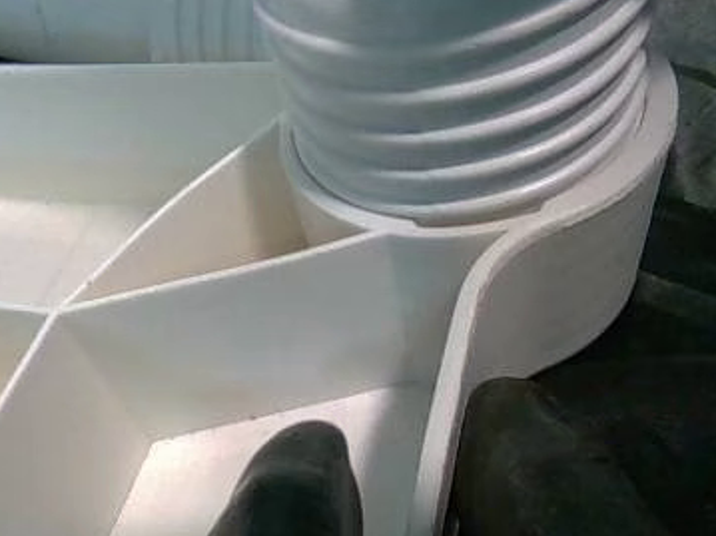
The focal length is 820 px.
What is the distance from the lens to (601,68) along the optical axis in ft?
0.290

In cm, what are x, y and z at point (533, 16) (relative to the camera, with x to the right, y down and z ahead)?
(1.7, -2.4, 8.1)

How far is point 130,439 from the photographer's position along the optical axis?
12.5cm

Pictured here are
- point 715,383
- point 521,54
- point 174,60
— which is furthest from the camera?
point 174,60

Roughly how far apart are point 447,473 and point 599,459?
0.052ft

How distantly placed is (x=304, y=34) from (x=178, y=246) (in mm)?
53

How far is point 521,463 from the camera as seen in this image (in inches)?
2.91

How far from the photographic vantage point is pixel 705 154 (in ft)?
0.469

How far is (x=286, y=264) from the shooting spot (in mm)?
104

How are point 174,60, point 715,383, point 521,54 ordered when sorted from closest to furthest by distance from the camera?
point 521,54
point 715,383
point 174,60

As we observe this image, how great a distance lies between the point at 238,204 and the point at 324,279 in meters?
0.039

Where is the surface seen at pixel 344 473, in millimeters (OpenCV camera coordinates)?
(-2, 23, 89)

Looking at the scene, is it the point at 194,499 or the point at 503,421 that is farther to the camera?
the point at 194,499

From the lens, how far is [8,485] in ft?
0.326

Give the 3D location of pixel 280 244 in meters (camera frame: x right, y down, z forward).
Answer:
(-0.014, -0.004, 0.143)

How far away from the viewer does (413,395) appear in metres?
0.119

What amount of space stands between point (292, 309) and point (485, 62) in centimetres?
4.1

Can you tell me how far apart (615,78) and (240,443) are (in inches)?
3.01

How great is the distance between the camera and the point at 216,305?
0.356 feet

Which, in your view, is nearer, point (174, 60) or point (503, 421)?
point (503, 421)

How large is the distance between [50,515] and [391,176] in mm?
65

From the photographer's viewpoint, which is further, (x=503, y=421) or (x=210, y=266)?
(x=210, y=266)

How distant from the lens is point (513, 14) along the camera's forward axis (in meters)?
0.081
